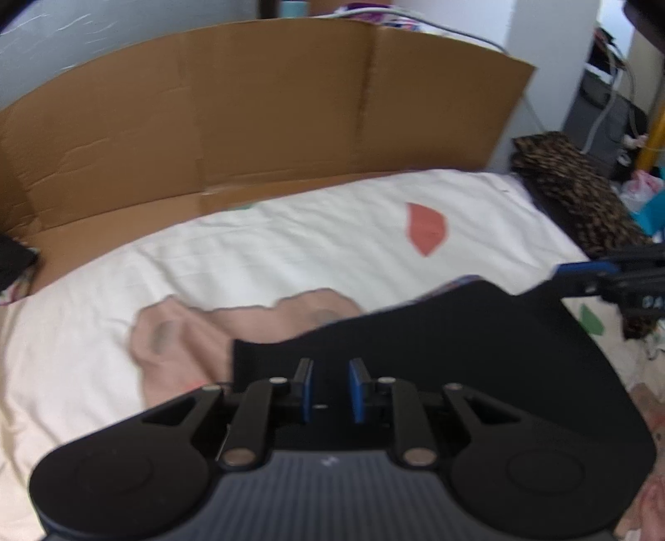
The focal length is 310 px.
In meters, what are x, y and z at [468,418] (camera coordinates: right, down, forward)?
(0.038, 0.034, 0.071)

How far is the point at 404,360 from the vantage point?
0.187 meters

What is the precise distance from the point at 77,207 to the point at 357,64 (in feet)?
1.431

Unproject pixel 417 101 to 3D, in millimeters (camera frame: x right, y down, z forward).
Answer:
(112, -242, 319)

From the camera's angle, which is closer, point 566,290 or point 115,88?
point 566,290

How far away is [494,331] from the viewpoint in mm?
199

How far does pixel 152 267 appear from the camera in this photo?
0.265 metres

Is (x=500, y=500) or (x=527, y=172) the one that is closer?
(x=500, y=500)

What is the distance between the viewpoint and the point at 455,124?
0.357 meters

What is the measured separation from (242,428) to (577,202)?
45.7cm

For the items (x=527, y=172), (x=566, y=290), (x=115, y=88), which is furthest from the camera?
(x=527, y=172)

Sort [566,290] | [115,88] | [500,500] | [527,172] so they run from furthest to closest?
[527,172] → [115,88] → [566,290] → [500,500]

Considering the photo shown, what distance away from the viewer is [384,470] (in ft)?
0.176

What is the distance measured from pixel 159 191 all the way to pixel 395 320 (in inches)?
14.12

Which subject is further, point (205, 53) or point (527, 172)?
point (527, 172)

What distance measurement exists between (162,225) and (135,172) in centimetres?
9.3

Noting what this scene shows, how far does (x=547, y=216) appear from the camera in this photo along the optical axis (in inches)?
14.10

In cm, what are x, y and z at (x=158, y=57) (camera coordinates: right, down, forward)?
(-19.2, -26.1, 22.0)

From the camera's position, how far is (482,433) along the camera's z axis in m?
0.062

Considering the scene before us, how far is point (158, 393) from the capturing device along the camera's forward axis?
0.196 meters

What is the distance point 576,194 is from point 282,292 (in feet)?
1.325

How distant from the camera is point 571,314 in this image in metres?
0.243

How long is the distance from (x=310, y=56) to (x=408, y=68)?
0.113 m
